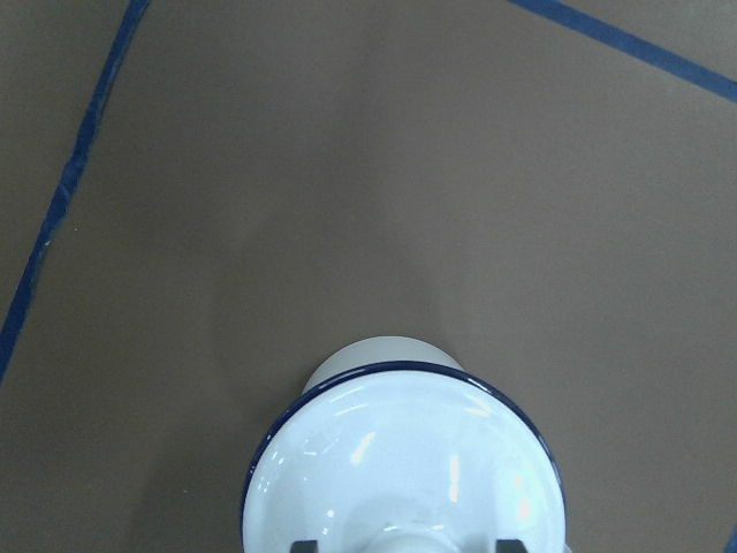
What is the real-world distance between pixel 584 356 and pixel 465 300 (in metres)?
0.069

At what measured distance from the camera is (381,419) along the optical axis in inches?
6.73

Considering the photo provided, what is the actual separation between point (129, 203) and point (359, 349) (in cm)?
13.9

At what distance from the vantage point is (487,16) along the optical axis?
268mm

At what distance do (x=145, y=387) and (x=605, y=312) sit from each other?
0.790 feet

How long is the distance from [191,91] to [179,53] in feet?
0.065

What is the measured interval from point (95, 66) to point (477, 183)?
202mm

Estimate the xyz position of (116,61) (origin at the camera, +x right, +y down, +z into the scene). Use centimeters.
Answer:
(-12.7, -10.9, 26.8)

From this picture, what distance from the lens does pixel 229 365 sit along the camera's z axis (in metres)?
0.276

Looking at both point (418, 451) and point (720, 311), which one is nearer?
point (418, 451)

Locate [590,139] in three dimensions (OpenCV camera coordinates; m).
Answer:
(0.113, -0.071, 0.272)

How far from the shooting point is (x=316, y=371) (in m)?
0.273

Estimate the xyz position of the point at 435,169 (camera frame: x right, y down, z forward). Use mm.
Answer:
(34, -55, 272)

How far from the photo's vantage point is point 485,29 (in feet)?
0.882

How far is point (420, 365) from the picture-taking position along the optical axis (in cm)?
17.7

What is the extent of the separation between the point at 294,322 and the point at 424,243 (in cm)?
7.8

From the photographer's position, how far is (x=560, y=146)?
0.892 feet

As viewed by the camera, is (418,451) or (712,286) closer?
(418,451)

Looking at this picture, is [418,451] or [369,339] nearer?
[418,451]

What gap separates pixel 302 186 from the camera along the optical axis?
0.272 metres

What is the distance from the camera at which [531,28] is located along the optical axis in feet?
0.882
